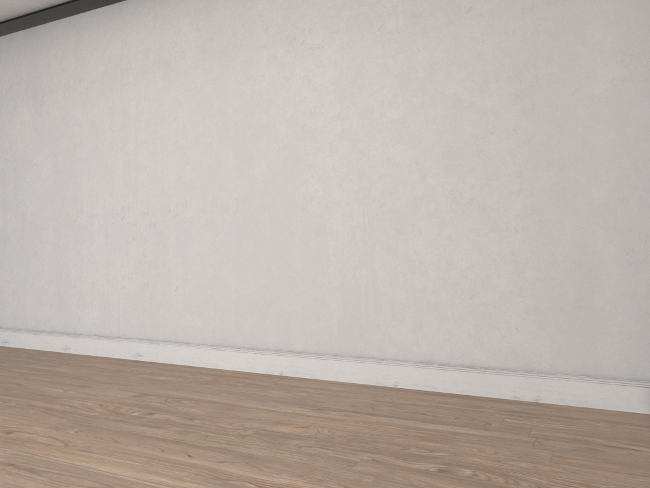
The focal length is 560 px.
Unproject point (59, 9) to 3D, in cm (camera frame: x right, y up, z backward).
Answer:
(-188, 169, -398)

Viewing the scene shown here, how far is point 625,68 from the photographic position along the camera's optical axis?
8.16 feet

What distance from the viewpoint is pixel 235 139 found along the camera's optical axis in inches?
135

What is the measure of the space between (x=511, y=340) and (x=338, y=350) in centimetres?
93

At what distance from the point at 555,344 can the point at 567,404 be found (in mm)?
271

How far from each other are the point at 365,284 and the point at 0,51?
360 cm

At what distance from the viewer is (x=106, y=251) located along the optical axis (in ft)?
12.9

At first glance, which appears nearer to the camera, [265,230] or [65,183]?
[265,230]

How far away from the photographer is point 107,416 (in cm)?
245

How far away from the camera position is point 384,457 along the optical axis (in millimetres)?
1936

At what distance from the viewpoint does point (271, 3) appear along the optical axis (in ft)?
10.9

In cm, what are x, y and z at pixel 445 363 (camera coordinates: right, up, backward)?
(61, -58, -285)

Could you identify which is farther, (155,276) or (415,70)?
(155,276)

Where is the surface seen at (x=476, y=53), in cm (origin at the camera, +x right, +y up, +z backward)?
(75, 97, -278)

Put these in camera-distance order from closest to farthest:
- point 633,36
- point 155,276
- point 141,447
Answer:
1. point 141,447
2. point 633,36
3. point 155,276

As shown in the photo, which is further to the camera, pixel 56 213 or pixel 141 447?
pixel 56 213

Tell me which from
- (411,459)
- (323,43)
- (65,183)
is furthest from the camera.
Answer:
(65,183)

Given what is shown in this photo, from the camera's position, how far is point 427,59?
9.50 feet

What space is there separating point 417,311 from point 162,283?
1733mm

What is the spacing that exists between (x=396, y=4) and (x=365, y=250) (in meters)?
1.31

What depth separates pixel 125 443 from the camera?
2.10 m

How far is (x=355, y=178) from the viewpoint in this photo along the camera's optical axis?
308 cm

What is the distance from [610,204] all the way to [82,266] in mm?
3394
